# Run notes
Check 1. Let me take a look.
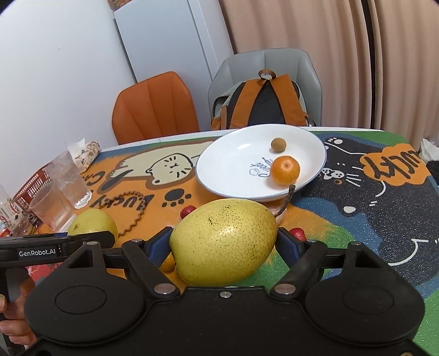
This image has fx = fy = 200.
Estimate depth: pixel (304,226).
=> 9.3 inches
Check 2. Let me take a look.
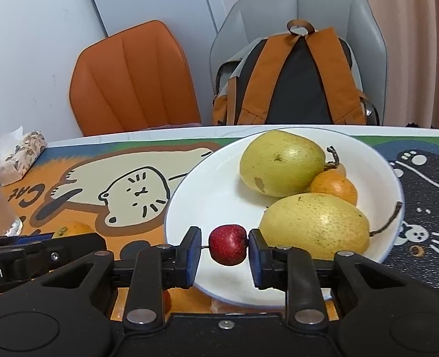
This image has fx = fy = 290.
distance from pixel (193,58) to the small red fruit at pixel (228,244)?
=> 39.4 inches
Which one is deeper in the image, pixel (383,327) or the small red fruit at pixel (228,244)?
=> the small red fruit at pixel (228,244)
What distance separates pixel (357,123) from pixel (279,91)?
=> 7.0 inches
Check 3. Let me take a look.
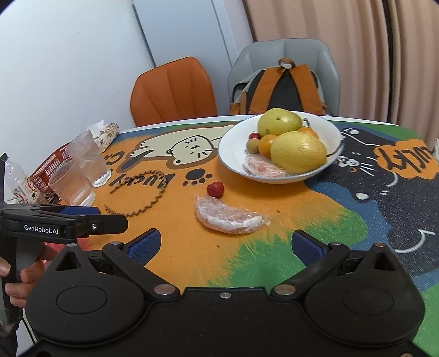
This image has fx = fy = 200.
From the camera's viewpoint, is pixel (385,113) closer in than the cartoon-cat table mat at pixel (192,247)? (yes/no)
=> no
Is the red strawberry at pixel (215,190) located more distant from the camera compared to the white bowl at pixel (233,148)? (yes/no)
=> no
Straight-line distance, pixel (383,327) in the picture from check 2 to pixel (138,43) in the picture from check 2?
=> 42.7 inches
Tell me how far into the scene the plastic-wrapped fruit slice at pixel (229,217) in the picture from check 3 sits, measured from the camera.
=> 9.8 inches
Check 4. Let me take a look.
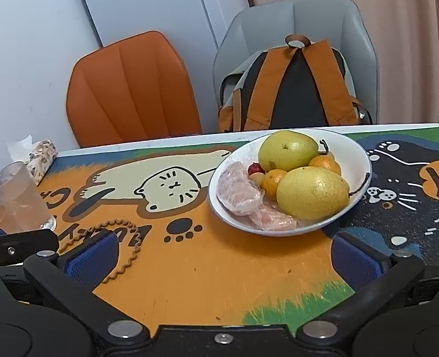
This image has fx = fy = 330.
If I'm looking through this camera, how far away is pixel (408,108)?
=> 57.4 inches
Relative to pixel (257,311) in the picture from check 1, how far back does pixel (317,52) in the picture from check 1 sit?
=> 40.8 inches
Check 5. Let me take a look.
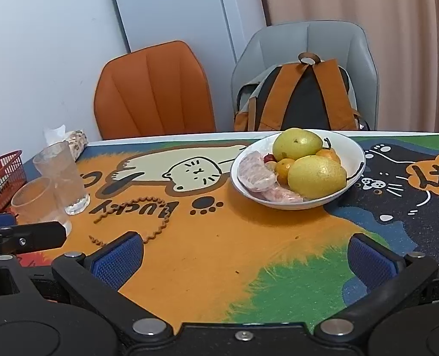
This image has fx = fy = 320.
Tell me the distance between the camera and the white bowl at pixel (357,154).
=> 17.9 inches
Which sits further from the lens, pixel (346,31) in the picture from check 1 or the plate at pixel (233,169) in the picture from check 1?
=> pixel (346,31) in the picture from check 1
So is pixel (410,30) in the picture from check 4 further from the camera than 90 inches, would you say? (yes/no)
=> no
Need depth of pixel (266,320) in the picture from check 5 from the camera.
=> 12.3 inches
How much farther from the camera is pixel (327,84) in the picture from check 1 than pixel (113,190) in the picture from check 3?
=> 31.8 inches
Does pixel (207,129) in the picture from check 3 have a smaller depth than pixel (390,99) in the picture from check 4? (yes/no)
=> yes
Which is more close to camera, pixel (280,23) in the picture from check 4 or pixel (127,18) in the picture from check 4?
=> pixel (280,23) in the picture from check 4
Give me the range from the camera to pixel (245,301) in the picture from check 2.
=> 6.8 inches
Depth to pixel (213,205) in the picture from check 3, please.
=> 10.7 inches
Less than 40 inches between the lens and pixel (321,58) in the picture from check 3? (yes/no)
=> yes
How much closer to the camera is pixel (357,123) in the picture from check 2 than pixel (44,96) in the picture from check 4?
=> 20.2 inches
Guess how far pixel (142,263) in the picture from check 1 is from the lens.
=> 2.8 inches
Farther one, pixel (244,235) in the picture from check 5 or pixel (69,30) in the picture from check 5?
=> pixel (69,30) in the picture from check 5
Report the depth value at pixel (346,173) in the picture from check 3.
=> 10.9 inches
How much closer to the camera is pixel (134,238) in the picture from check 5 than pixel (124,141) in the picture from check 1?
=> 36.1 inches
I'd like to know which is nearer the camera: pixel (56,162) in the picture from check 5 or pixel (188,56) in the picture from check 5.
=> pixel (56,162) in the picture from check 5
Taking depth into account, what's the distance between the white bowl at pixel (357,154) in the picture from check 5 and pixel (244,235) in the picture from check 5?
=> 8.3 inches
